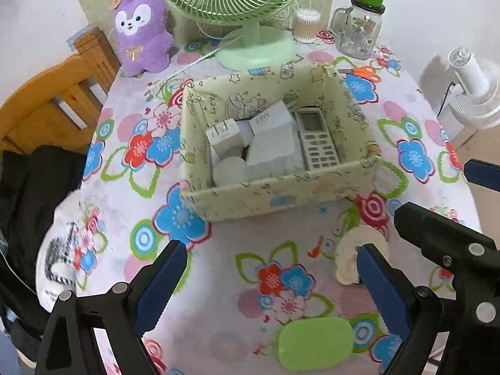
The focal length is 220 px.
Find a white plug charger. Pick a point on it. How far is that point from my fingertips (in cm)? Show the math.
Where the fingertips would meet: at (269, 238), depth ≈ 13.1 cm
White plug charger: at (223, 137), depth ≈ 25.9 cm
Ahead = object depth − fingertip depth = 25.9 − 13.1 = 12.8 cm
Right of the fingertips ≈ -5.6 cm
Down from the fingertips ≈ -8.8 cm
Straight-line distance = √(ahead² + right² + down²) = √(12.8² + (-5.6)² + (-8.8)²) = 16.5 cm
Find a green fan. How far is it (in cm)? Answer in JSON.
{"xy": [247, 49], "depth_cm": 38.2}
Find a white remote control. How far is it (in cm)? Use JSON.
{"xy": [316, 142], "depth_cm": 28.4}
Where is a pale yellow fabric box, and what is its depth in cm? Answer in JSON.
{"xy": [282, 196], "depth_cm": 21.4}
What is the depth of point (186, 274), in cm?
24.4
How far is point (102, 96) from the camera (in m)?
0.493
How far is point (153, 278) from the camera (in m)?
0.075
